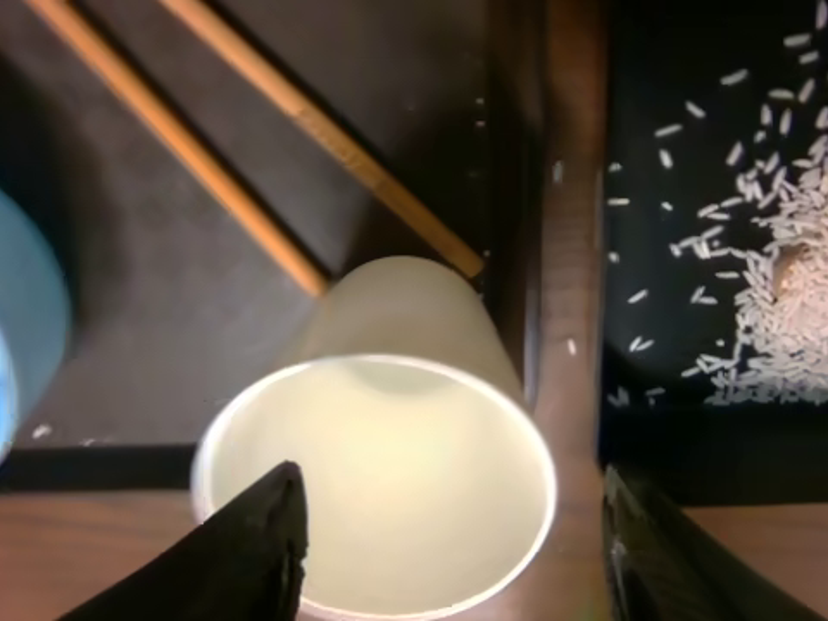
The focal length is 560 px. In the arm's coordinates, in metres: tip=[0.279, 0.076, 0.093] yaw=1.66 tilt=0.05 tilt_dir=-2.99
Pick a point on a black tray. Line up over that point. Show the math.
Black tray: at (740, 454)
Spot straight below the gripper: (449, 297)
Offset right in the picture ≈ 0.105 m
Offset up in the picture ≈ -0.054 m
Picture right, in the arm's axes = (cos(yaw), sin(yaw)) = (cos(1.66), sin(1.66)) = (-0.089, 0.996)
Picture up, in the arm's axes = (-sin(yaw), cos(yaw)) = (-0.996, -0.089)
Move = offset right × picture right + offset up × picture up = 0.105 × (-0.089, 0.996) + (-0.054) × (-0.996, -0.089) = (0.044, 0.109) m
New position = tip + move = (0.279, 0.076) + (0.044, 0.109) = (0.323, 0.185) m
Length of the move = √(0.044² + 0.109²) = 0.118 m
Already lined up (within 0.02 m)? 0.118 ≥ 0.02, so no
